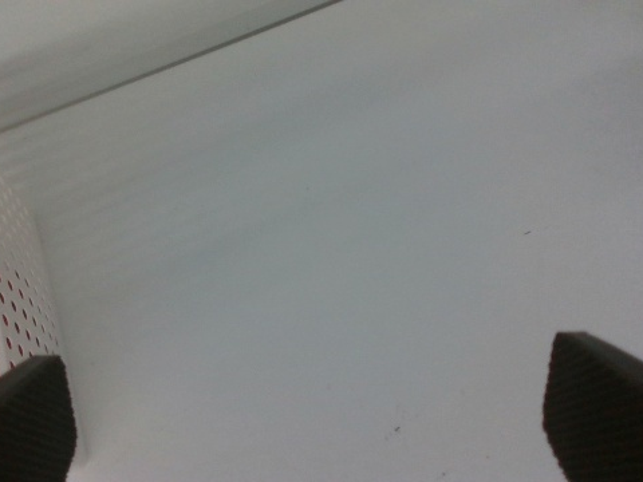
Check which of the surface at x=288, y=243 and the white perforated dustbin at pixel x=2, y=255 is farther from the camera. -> The surface at x=288, y=243
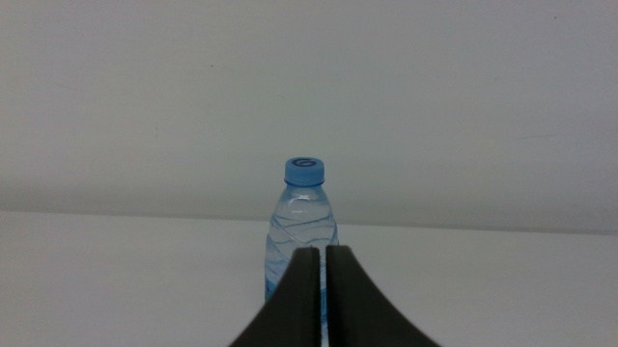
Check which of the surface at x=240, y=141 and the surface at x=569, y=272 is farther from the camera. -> The surface at x=240, y=141
